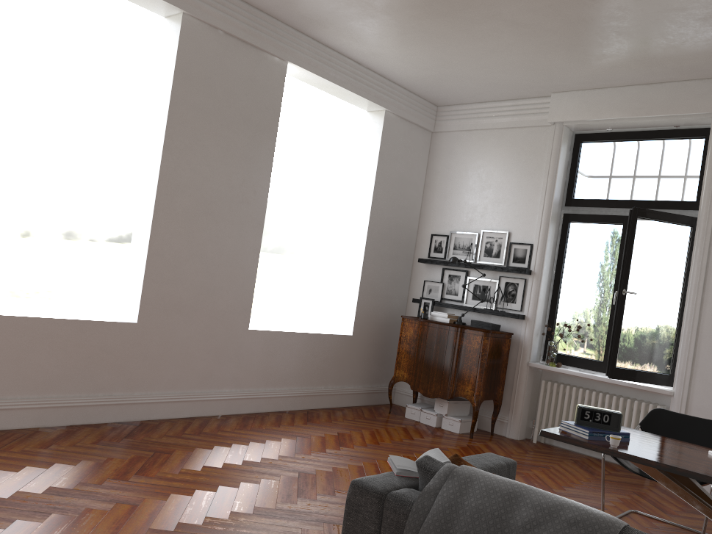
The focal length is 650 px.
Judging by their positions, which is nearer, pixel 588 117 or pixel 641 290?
pixel 641 290

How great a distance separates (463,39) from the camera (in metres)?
6.37

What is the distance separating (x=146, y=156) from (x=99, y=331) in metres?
1.64

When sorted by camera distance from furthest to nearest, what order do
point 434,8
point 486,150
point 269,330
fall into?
point 486,150 → point 269,330 → point 434,8

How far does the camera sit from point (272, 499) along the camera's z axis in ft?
14.1

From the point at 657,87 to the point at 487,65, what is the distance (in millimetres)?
1735

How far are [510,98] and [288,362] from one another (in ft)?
13.5

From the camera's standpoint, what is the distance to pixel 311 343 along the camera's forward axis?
291 inches

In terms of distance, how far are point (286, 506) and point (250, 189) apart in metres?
3.37

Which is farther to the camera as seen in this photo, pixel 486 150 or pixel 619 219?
pixel 486 150

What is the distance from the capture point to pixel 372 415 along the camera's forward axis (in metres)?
7.64

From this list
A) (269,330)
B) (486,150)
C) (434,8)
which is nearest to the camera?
(434,8)

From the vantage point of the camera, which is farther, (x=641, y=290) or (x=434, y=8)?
(x=641, y=290)

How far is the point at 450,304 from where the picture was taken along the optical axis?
8.04 metres

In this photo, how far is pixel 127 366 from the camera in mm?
5682

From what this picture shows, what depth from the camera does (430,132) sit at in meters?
8.72

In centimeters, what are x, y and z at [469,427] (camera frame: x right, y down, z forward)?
(130, 185, 746)

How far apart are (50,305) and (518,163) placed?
1588 cm

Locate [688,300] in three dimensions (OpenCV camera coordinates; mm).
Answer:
(3278, 327, 6450)

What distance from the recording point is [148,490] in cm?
411

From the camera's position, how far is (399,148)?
27.1 ft

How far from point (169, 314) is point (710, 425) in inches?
180

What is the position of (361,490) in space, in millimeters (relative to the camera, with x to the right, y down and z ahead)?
(25, 965, 2791)
